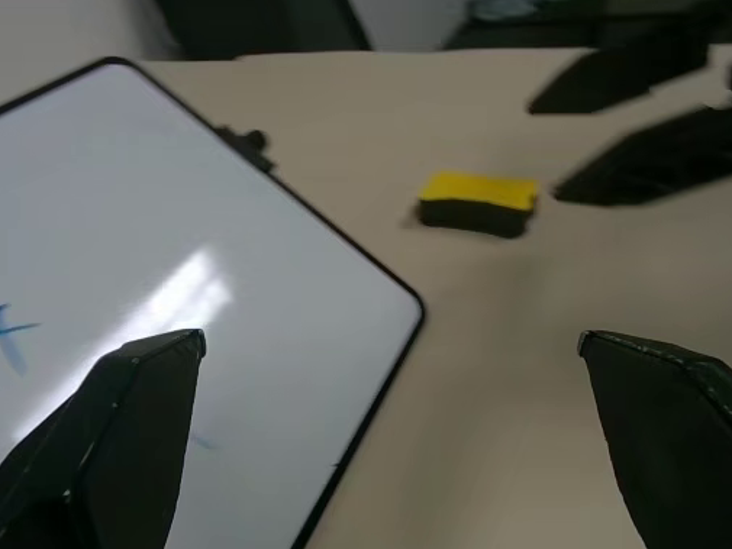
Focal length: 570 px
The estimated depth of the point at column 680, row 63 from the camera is 235 mm.
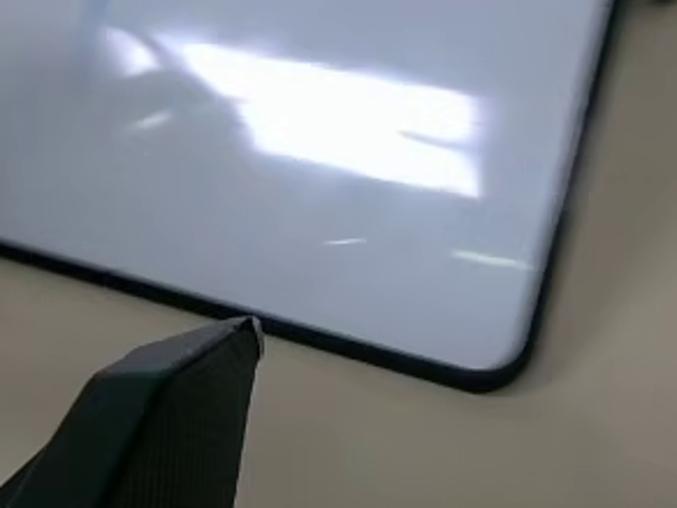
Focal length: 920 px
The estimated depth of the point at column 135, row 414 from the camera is 74 mm.
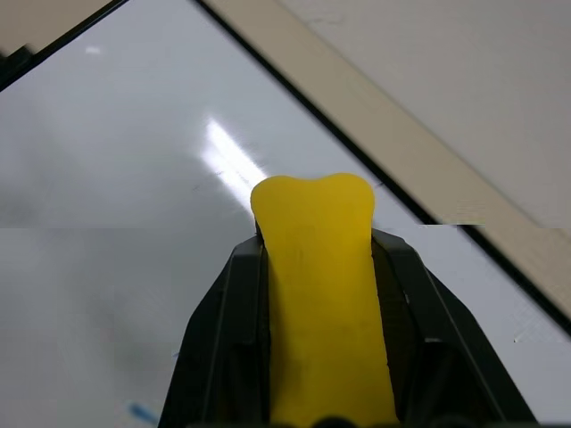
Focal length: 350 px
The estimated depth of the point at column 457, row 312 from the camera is 66 mm.
